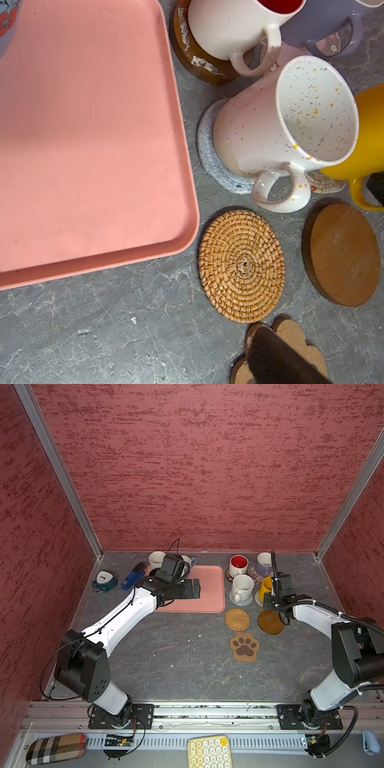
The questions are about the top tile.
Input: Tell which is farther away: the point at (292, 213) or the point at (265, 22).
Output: The point at (292, 213).
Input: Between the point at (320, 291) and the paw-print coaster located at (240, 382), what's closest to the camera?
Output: The paw-print coaster located at (240, 382).
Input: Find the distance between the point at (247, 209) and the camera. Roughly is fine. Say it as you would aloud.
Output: Fifteen inches.
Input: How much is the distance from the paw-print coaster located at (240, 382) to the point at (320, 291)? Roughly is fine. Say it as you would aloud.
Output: Five inches.
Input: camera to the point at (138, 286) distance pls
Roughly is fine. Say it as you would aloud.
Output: Eleven inches.
